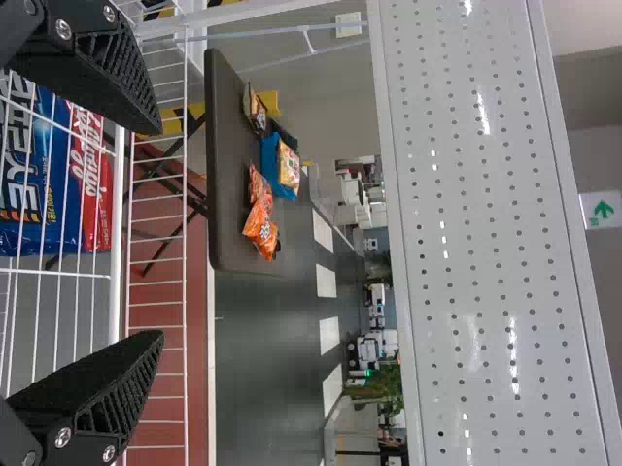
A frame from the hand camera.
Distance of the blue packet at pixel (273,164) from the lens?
It's about 162.1 centimetres away.
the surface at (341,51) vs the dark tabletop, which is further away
My answer is the surface at (341,51).
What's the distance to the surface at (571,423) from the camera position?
It's about 35.3 centimetres away.
